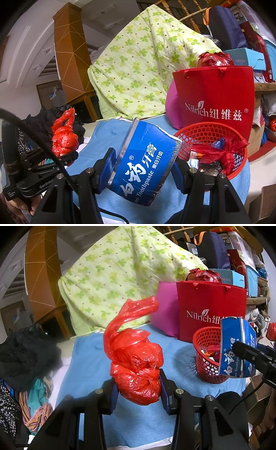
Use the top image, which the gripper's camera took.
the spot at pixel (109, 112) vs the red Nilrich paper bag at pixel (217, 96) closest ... The red Nilrich paper bag at pixel (217, 96).
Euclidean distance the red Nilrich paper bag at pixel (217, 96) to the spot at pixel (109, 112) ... 125 cm.
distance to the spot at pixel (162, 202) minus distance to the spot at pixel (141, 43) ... -72 cm.
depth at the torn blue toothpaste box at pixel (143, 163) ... 10 cm.
